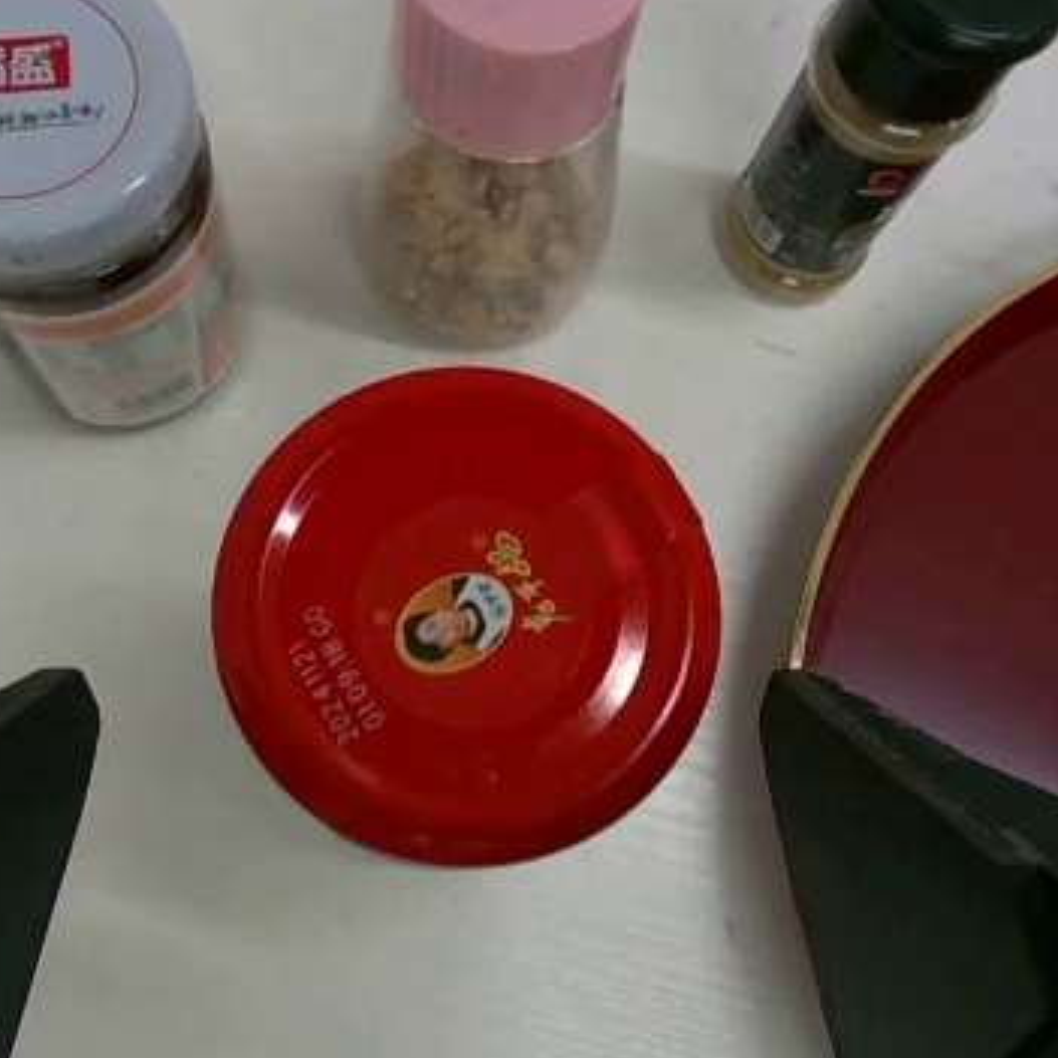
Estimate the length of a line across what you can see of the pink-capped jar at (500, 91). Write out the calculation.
Real size ≈ 4.4 cm
Endpoints: (397, 78), (618, 106)
Size in pixels = sqrt((618 - 397)^2 + (106 - 78)^2) = 223 px
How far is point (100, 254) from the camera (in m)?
0.214
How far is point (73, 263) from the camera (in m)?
0.214
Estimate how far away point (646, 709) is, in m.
0.148
